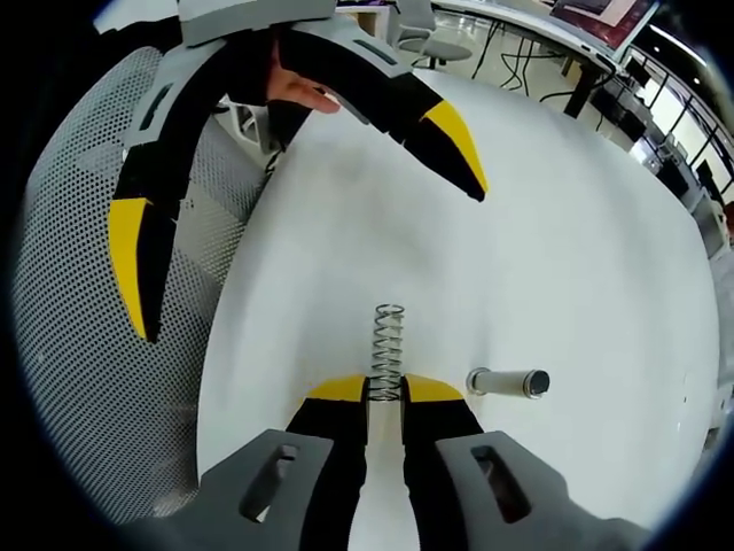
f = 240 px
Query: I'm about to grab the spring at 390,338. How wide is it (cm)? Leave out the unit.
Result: 1.6
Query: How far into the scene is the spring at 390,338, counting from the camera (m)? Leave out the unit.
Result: 0.129
